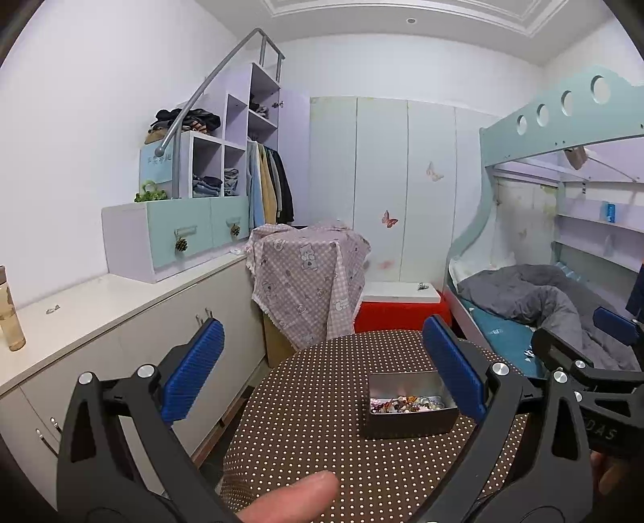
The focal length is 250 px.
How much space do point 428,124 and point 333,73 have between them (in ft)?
2.873

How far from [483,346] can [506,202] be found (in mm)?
1271

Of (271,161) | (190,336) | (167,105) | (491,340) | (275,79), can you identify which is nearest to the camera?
(190,336)

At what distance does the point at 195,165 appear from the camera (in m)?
1.140

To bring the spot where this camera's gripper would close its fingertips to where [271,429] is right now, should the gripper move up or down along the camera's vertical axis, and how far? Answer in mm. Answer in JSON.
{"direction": "down", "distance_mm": 248}

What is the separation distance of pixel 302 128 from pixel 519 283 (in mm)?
1903

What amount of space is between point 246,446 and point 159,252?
2.449ft

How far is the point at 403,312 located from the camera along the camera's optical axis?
1.593 meters

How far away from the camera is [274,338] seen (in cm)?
138.2

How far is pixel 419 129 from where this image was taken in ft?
5.449

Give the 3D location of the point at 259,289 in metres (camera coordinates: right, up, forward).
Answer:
(-0.339, -0.217, 1.277)

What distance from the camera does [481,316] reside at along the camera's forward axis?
3.875ft

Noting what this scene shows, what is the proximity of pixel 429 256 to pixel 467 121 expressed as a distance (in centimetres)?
116.1

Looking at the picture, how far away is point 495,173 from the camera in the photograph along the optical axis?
1575mm

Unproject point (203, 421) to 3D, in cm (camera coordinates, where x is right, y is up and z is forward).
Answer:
(-51.5, -73.9, 78.5)

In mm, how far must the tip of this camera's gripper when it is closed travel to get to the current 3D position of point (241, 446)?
316

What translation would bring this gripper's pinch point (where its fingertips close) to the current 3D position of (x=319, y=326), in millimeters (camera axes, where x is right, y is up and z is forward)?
(-19, -370, 1117)

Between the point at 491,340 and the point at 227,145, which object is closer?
the point at 491,340

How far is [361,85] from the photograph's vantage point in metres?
1.668

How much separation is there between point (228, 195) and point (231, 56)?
2.711 feet

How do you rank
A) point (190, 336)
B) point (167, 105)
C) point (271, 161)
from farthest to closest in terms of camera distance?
point (271, 161) → point (167, 105) → point (190, 336)

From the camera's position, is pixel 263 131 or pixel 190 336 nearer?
pixel 190 336

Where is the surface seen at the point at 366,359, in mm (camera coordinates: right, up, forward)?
(94, -244, 505)

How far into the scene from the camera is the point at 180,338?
0.726 meters

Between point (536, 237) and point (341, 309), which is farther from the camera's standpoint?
point (536, 237)

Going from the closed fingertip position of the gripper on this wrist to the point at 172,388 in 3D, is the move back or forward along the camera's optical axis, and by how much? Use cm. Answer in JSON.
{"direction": "back", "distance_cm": 6.9}

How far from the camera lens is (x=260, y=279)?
1.272m
